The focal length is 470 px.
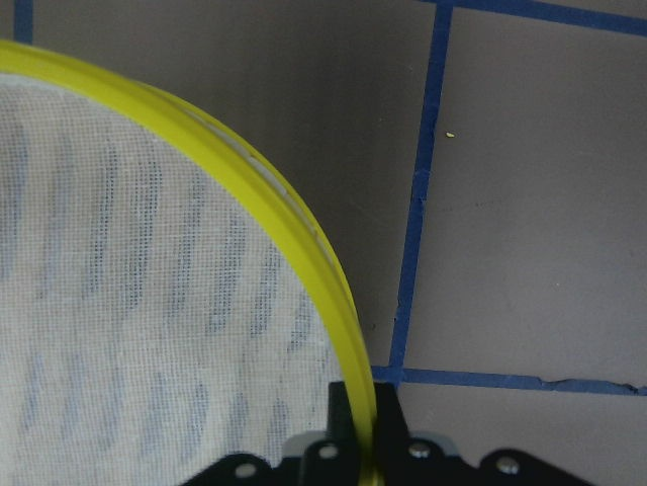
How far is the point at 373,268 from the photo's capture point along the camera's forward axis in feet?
0.991

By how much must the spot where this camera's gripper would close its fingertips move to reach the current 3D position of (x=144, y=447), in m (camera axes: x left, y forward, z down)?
(0.075, 0.003, 0.013)

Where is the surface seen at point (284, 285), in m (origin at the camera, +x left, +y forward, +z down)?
(0.013, 0.152, 0.013)

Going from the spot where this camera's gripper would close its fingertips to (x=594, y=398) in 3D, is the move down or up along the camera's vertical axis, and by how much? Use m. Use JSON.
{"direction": "down", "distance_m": 0.052}

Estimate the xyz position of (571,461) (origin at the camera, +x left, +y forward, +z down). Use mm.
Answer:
(-180, 341, 158)

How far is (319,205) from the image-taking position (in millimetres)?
292

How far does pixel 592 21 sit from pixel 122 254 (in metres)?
0.299

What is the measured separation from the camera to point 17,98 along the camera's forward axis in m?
0.142

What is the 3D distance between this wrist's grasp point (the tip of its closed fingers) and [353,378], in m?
0.037

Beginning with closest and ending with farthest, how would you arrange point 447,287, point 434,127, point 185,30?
point 185,30 < point 434,127 < point 447,287

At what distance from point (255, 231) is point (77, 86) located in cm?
6.4

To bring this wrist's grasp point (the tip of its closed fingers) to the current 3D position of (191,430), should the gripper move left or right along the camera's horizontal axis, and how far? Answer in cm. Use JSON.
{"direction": "left", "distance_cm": 5.9}

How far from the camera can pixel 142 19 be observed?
264 mm

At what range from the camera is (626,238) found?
12.30 inches

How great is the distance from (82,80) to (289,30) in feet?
0.619

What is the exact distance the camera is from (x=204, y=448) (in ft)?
0.534

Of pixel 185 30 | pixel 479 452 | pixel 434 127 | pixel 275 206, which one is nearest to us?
pixel 275 206

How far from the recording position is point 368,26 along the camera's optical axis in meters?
0.274

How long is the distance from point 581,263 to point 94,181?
0.297m

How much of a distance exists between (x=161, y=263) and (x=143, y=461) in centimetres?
7.1

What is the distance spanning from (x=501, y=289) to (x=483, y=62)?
0.144m

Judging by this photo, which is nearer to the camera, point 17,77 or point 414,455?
point 414,455

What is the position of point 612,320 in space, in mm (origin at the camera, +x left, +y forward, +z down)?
(-198, 323, 52)

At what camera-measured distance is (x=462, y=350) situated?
318 millimetres

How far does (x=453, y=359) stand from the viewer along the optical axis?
0.318 m

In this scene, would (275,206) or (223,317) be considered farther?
(223,317)

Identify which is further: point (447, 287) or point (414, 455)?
point (447, 287)
